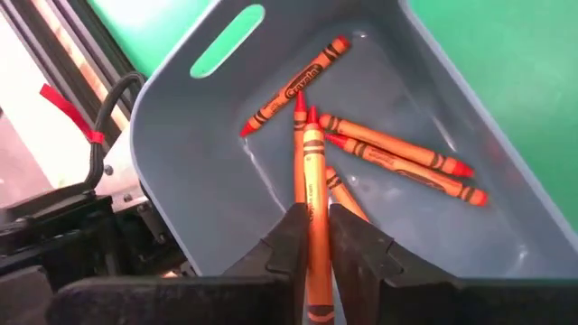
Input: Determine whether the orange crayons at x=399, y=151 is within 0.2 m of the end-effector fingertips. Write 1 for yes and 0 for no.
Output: 1
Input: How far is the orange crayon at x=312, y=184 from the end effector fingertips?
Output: approx. 0.6 in
